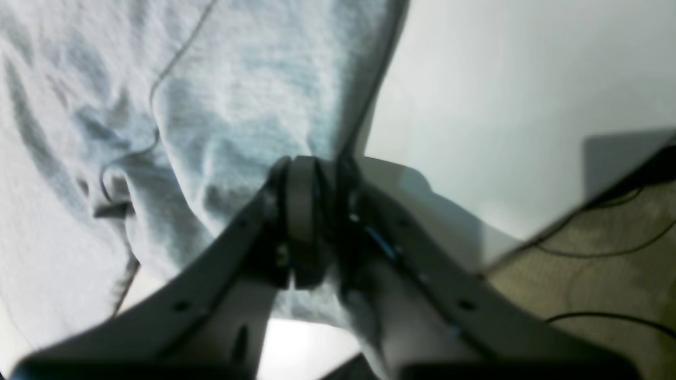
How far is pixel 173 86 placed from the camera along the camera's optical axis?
0.442ft

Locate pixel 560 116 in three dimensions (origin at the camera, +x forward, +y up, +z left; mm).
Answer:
(87, 21, -63)

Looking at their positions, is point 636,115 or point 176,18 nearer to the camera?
point 636,115

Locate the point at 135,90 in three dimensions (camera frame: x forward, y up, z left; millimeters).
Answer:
(148, 47, 95)

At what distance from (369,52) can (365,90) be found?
0.011m

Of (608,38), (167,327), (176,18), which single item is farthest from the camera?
(176,18)

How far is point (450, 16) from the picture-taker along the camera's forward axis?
93 millimetres

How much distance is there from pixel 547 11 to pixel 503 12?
1.1cm

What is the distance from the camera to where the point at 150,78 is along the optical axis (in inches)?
5.57

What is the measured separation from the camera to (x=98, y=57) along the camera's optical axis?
0.152 metres

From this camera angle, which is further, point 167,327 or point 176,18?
point 176,18

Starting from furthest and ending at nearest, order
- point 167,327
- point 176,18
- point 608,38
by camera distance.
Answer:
point 176,18
point 608,38
point 167,327

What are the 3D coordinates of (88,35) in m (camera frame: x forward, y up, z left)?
(0.152, 0.074, 0.120)

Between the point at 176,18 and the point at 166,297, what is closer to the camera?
the point at 166,297

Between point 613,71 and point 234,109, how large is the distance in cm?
12.2

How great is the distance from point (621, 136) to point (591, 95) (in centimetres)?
1.4

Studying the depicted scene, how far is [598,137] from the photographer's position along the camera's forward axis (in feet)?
0.278

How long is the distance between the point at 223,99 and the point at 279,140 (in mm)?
30

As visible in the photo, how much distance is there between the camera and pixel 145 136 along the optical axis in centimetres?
15.3

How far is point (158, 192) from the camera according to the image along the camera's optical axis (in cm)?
14.7

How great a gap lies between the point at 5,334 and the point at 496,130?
1.585 ft

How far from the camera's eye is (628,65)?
0.079 m

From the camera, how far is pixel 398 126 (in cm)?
10.6
